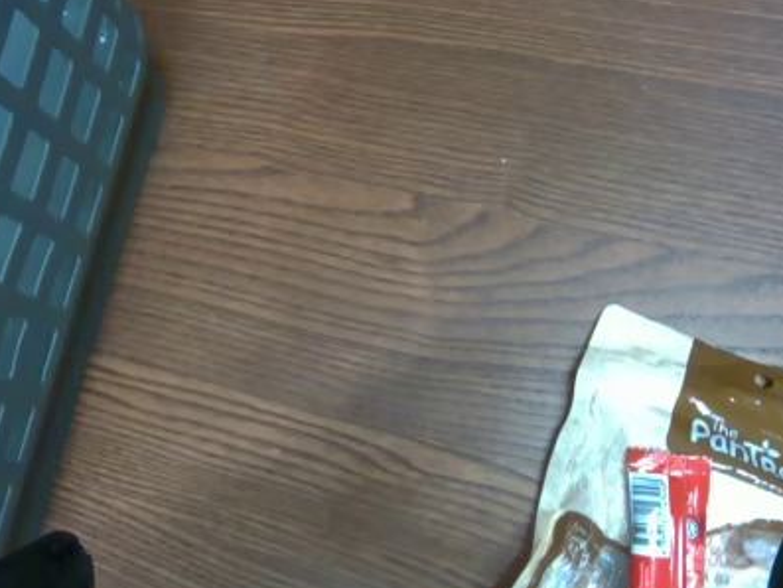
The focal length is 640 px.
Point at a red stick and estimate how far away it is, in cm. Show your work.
Pixel: (663, 577)
Edge pixels: (630, 573), (703, 575)
Size in pixels = sqrt((703 - 630)**2 + (575 - 573)**2) = 73 px
Actual size ~ 2.8 cm
Depth = focal length * actual size / size in pixels = 640 * 2.8 / 73 = 24.5 cm
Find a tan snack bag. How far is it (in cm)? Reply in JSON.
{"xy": [734, 450], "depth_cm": 27.0}
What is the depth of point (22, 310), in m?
0.270
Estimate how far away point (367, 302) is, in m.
0.329
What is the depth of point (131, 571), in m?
0.318
